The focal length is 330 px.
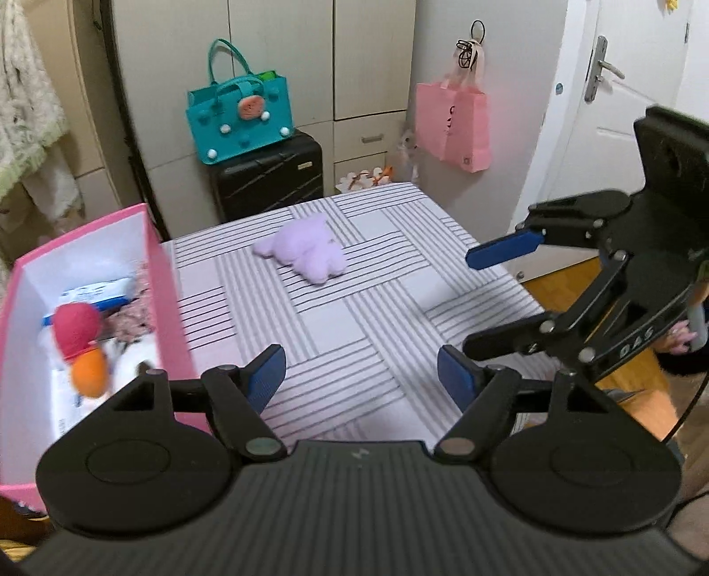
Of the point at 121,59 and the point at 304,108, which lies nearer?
the point at 121,59

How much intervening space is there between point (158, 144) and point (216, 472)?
1.111 meters

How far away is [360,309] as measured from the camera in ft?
1.201

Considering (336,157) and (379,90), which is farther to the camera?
(336,157)

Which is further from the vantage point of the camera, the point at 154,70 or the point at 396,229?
the point at 154,70

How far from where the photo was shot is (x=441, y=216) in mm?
500

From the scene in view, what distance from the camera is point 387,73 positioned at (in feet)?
3.644

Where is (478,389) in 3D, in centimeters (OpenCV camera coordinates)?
(4.2, 4.0, 10.5)

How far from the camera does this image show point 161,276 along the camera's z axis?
30.2cm

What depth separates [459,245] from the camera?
0.453 metres

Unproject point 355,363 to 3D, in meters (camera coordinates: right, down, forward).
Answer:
(-0.003, 0.088, 0.319)

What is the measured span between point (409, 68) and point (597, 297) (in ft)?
4.284

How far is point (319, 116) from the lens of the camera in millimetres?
1112

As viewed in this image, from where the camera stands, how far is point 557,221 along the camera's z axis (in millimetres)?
198

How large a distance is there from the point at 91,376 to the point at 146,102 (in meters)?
0.896

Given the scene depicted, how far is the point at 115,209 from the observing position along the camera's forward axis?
3.284 ft

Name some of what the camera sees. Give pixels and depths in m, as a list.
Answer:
- striped bench (377,346): 0.334 m
- purple plush toy (306,253): 0.384 m

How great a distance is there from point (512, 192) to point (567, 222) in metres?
0.843
